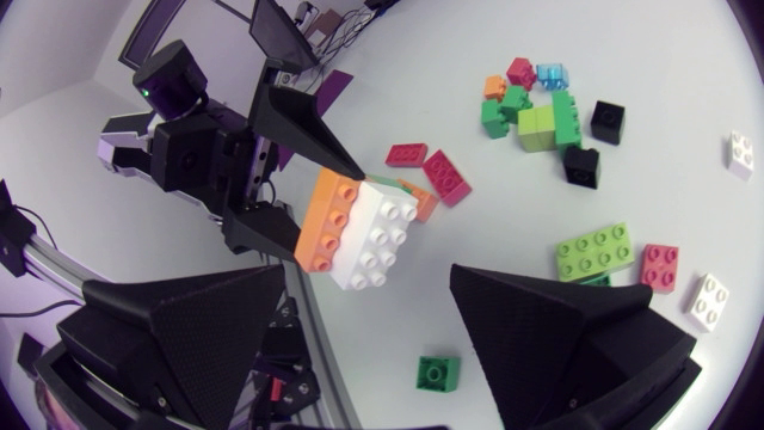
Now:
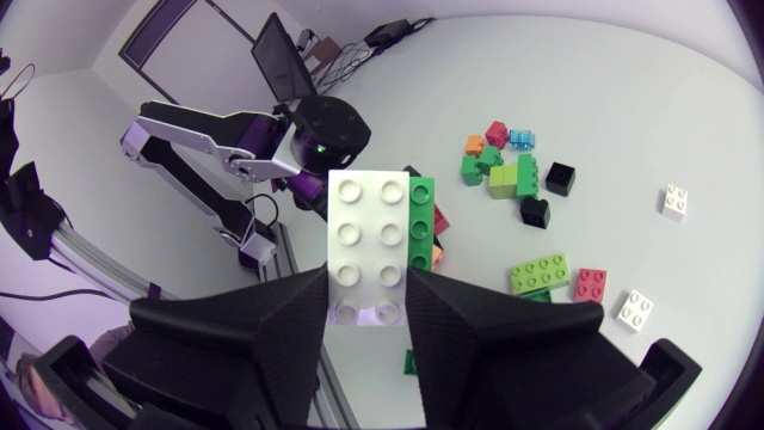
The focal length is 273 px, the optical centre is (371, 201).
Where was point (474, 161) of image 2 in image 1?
[496, 106]
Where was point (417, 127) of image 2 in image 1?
[425, 79]
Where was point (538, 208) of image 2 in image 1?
[587, 160]
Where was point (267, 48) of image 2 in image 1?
[263, 25]
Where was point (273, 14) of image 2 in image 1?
out of view
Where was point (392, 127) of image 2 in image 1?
[401, 86]
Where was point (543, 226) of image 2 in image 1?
[594, 185]
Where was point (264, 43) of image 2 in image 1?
[259, 21]
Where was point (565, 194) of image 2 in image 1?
[616, 141]
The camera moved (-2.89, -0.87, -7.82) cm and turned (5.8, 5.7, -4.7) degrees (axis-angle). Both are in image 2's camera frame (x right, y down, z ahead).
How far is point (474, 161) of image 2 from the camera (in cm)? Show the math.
In image 1: (496, 106)
Lens distortion: too large to triangulate
Depth ≈ 35.7 cm
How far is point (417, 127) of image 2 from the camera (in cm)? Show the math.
In image 1: (425, 79)
Lens distortion: too large to triangulate
Depth ≈ 54.3 cm
